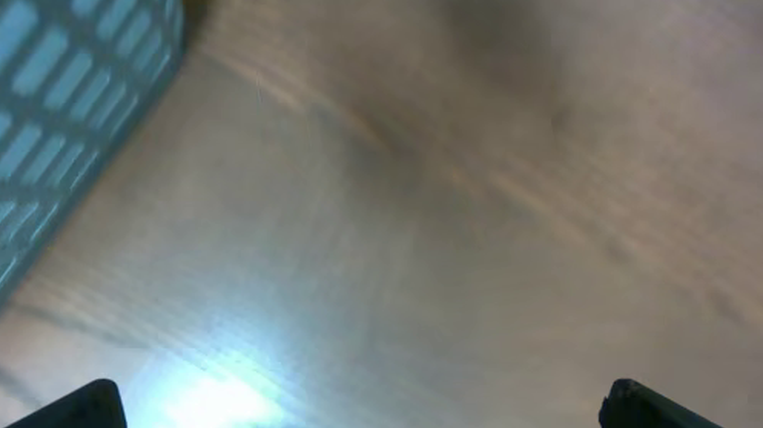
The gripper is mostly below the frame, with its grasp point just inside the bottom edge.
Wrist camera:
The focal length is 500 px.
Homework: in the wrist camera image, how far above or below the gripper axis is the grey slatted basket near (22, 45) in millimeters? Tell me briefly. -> Looks like 56 mm up.
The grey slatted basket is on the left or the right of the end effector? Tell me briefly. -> For the grey slatted basket, it's left.
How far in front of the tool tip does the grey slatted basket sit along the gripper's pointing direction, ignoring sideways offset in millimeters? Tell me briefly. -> Close to 105 mm.
